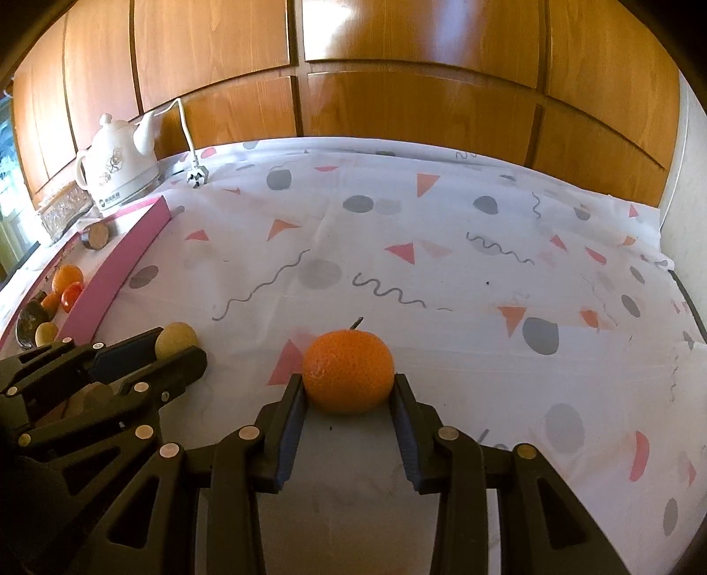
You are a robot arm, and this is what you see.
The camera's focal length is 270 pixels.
Looking at the small yellow fruit at (177, 336) and the orange at (347, 366), the camera sits closer to the orange.
To fit around the orange at (347, 366), the fingers should spread 0.037 meters.
The 3D distance between the orange at (347, 366) and the small yellow fruit at (177, 336) comes to 0.096 meters.
